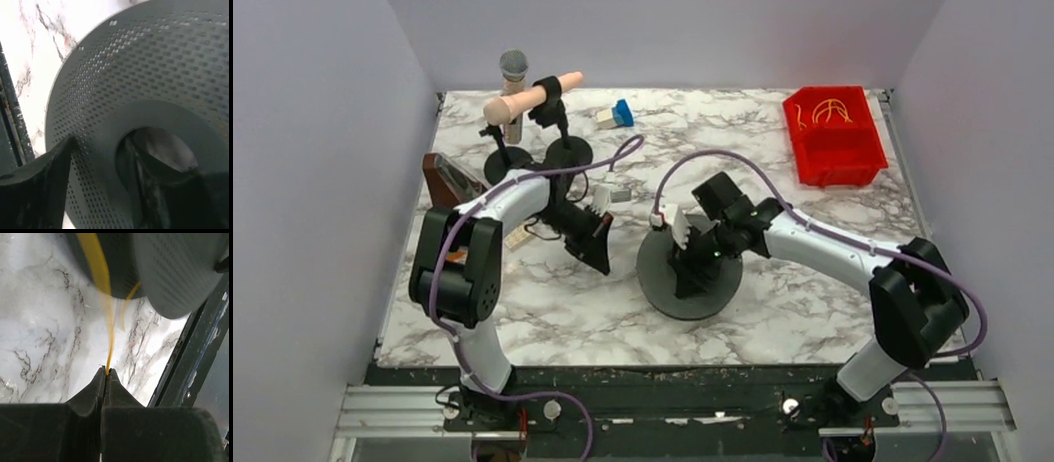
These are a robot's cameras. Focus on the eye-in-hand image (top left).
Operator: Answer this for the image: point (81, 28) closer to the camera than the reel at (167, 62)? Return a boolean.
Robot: false
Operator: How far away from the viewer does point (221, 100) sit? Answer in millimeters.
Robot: ~123 mm
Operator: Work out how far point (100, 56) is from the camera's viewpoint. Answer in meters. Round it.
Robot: ~0.14 m
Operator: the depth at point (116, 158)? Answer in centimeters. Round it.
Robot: ~15 cm
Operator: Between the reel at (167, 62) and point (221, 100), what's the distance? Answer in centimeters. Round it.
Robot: ~4 cm
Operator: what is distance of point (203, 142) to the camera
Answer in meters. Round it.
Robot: ~0.13 m
